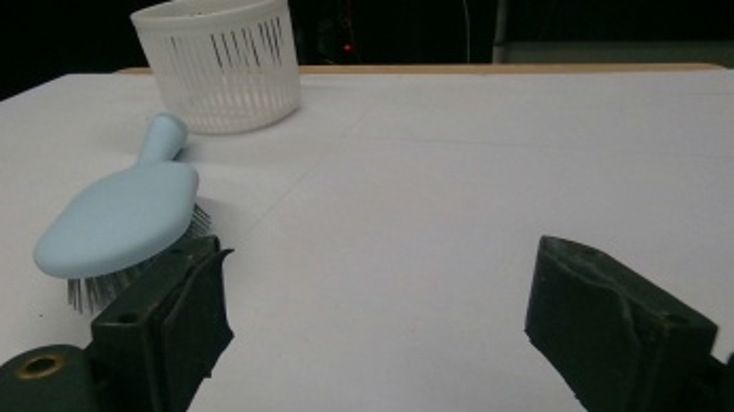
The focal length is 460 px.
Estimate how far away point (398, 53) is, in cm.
168.6
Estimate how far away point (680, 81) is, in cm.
36.3
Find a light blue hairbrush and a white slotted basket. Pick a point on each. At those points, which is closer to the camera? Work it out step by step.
Light blue hairbrush: at (119, 212), depth ≈ 21.4 cm
White slotted basket: at (218, 62), depth ≈ 34.6 cm
Comparison: 21.4 < 34.6
Closer to the camera: light blue hairbrush
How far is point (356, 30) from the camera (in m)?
1.705
